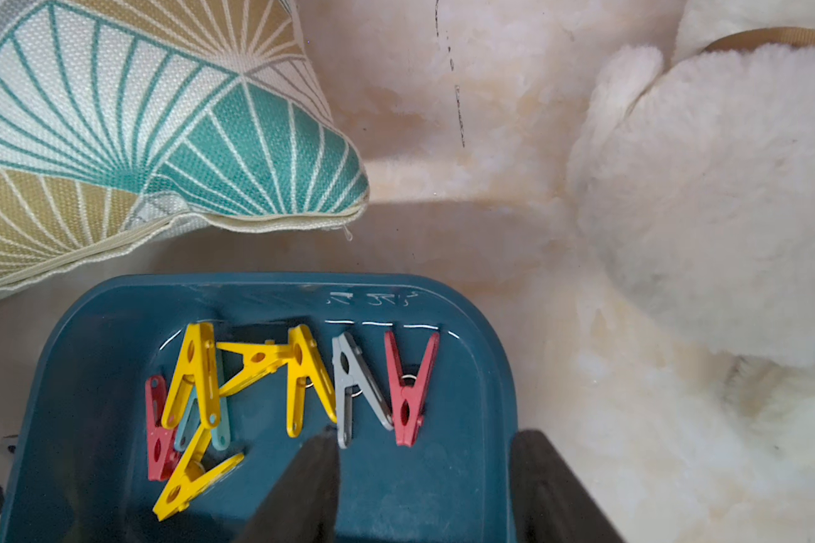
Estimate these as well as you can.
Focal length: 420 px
<question>In gripper-forward terms, how far away is the grey clothespin at column 354, row 375 from the tips?</question>
<answer>11.7 centimeters</answer>
<question>Is 40 centimeters more than the distance from the fingertips to the red clothespin at column 161, row 456?</question>
<answer>yes</answer>
<question>Looking down the gripper's axis, how far ahead of the tips is the white plush toy at column 756, row 171?</question>
<answer>7.0 centimeters</answer>
<question>How far back from the lens is the yellow clothespin at column 191, row 479?</question>
<answer>24.4 centimeters</answer>
<question>camera image wise should i go up or down to be aiming at the yellow clothespin at column 191, row 479</question>
<answer>down</answer>
<question>How do I reposition the tool tip sideways and up or down so it's aimed at the white plush toy at column 756, row 171?</question>
<answer>right by 10.9 centimeters / up by 4.1 centimeters</answer>
<question>what's the side-to-side gap from the fingers to the grey clothespin at column 354, row 375</question>
<answer>left by 3.8 centimeters</answer>
<question>how far left or right do the fingers have to go to be in line with the yellow clothespin at column 191, row 479</question>
<answer>left by 13.4 centimeters</answer>
